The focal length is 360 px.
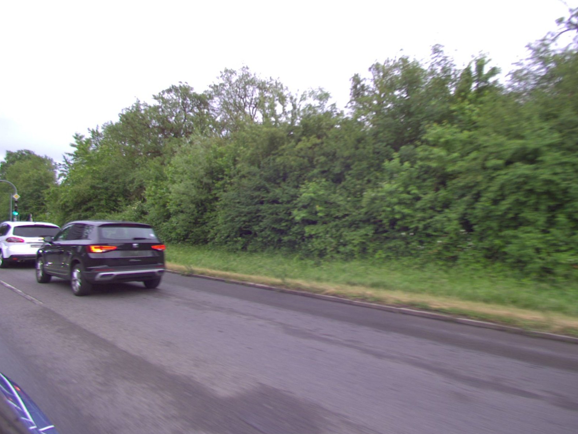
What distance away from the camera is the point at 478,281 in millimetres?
8412

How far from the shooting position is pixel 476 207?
9.68 m

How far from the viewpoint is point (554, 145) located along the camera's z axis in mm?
8508

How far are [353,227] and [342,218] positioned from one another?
0.68 meters

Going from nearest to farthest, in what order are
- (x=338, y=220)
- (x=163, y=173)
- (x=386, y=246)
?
(x=386, y=246), (x=338, y=220), (x=163, y=173)

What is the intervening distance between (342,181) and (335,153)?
3.64ft

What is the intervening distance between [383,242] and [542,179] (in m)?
4.85

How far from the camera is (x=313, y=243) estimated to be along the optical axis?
1305 cm

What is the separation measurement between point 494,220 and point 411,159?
4211 mm

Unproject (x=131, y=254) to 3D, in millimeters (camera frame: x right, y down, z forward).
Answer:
(-3172, 729, 7476)

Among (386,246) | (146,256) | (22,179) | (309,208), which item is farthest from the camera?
(22,179)

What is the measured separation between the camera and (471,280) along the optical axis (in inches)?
342

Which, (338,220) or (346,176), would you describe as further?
(346,176)

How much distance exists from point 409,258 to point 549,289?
11.8ft

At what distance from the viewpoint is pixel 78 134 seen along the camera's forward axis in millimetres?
28934

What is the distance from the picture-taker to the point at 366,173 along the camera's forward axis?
12.7 metres

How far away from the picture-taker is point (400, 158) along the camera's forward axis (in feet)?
44.5

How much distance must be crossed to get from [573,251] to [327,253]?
7.02m

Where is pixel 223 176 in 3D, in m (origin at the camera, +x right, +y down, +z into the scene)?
(-3.26, -1.95, 18.34)

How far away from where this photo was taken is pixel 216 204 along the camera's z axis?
15510mm

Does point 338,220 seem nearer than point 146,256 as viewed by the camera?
No

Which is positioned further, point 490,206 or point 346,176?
point 346,176

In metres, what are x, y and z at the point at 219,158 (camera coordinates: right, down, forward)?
(-3.82, -3.13, 20.21)
